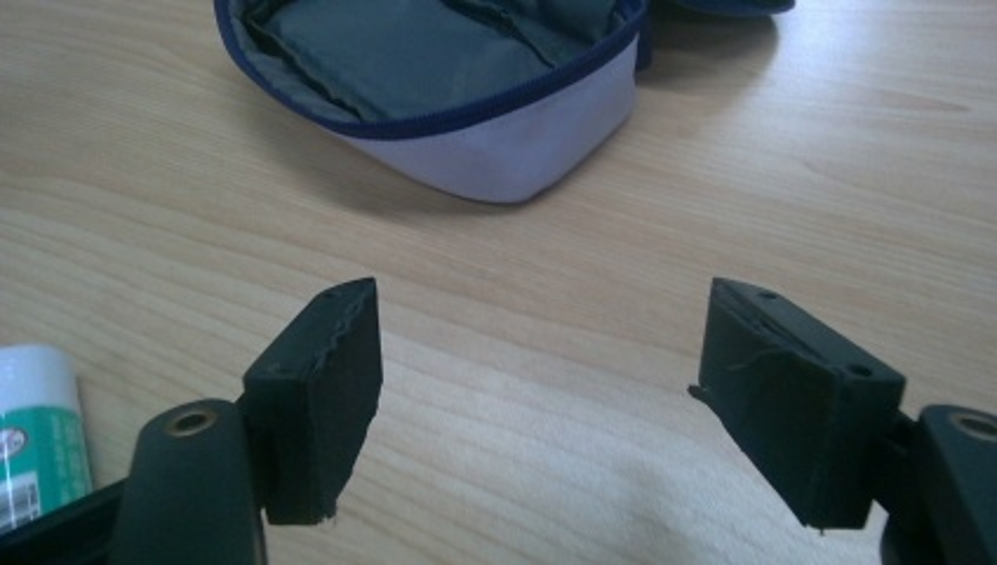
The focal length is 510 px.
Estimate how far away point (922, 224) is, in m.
0.176
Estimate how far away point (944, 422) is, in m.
0.062
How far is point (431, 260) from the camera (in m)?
0.189
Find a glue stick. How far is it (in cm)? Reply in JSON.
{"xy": [43, 448], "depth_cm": 14.0}
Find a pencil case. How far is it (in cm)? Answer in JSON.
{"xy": [452, 74], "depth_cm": 24.4}
